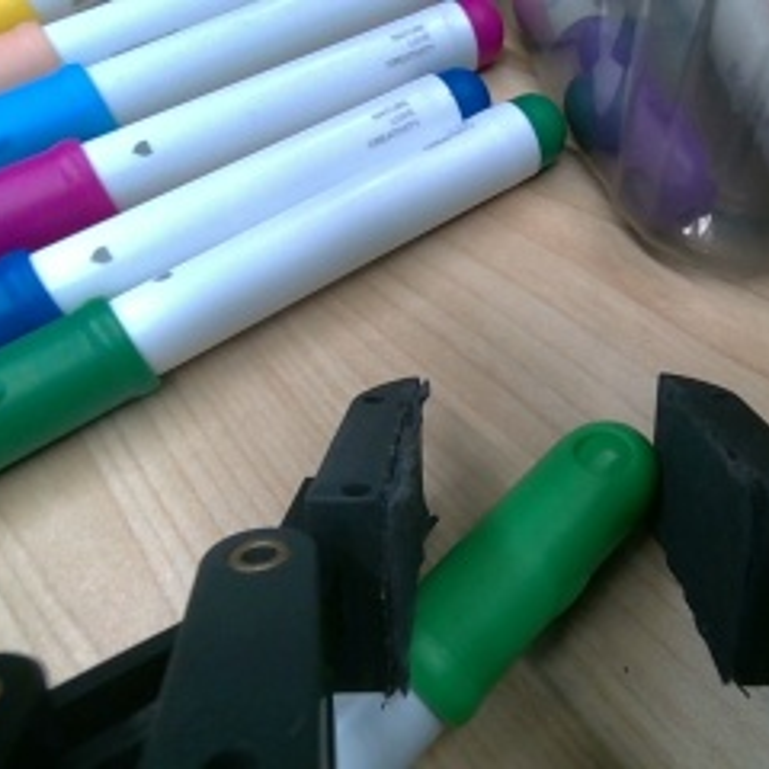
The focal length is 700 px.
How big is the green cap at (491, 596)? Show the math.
Actual span ~ 3.9 cm
Endpoints: (411, 685), (638, 437)
Apparent span = sqrt((638 - 411)**2 + (685 - 437)**2) = 336 px
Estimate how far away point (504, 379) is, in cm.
12.1
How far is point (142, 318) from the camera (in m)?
0.110
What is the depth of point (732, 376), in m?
0.121
